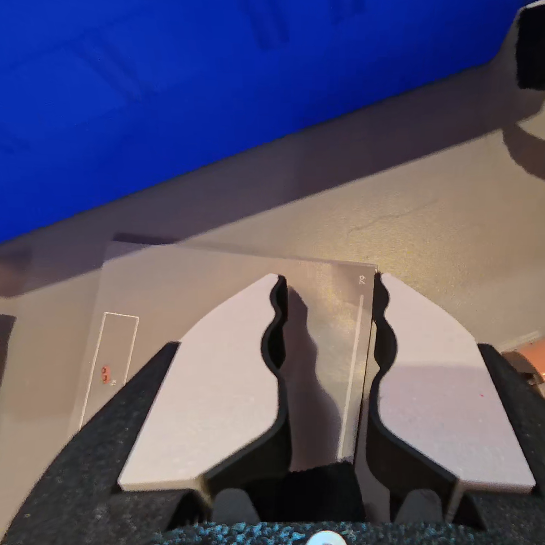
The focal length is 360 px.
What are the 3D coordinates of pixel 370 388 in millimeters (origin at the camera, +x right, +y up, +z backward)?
(41, -47, -137)

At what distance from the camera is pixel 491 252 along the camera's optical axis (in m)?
0.133

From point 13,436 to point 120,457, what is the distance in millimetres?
151

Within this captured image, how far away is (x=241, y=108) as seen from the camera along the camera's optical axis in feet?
0.485

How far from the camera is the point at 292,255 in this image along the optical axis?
16.0 cm

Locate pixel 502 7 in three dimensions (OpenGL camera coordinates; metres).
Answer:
(0.081, 0.091, -0.122)

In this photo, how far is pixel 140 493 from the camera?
61mm

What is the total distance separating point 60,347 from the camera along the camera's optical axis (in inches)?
7.30

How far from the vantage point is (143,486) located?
6.2cm

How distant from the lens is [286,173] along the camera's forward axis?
0.170 metres

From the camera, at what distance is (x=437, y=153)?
0.491 ft

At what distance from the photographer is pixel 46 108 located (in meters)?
0.129

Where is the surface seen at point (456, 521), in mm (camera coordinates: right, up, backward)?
(33, -45, -56)
